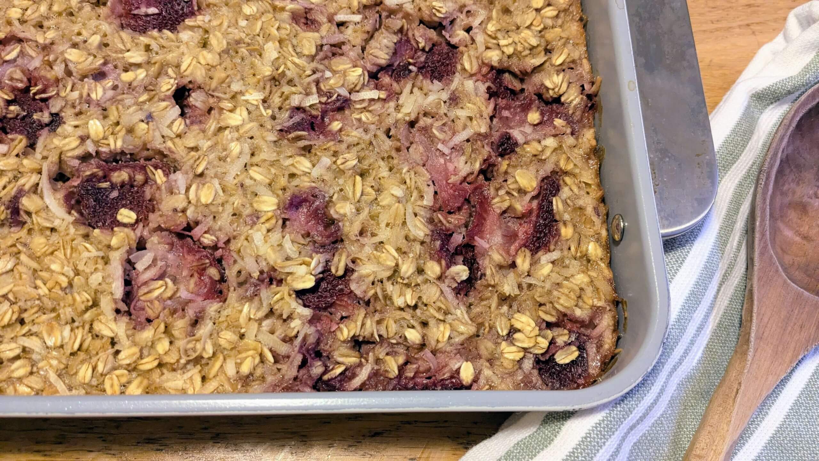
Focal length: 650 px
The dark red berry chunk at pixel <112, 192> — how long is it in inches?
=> 1.7 in
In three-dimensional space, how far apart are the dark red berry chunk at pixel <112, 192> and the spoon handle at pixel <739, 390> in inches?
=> 10.7 in
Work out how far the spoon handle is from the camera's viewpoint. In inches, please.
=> 10.8 in
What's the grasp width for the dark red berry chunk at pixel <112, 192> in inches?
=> 1.0 in
